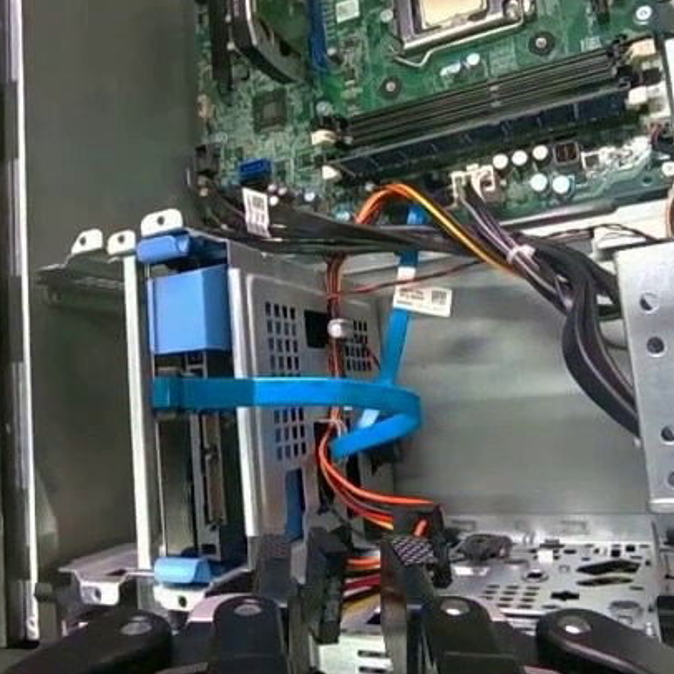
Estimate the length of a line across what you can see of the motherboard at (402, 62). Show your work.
Actual size: about 25.2 cm
Edges: (200, 62), (661, 62)
Size in pixels = 661 - 200 = 461 px
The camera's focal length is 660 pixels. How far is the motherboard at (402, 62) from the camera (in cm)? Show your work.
Depth = focal length * actual size / size in pixels = 660 * 25.2 / 461 = 36.1 cm
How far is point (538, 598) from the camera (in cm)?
22.3
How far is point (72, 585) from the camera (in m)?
0.226
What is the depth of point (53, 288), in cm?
26.4
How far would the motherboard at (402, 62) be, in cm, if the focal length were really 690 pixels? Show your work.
Depth = focal length * actual size / size in pixels = 690 * 25.2 / 461 = 37.7 cm
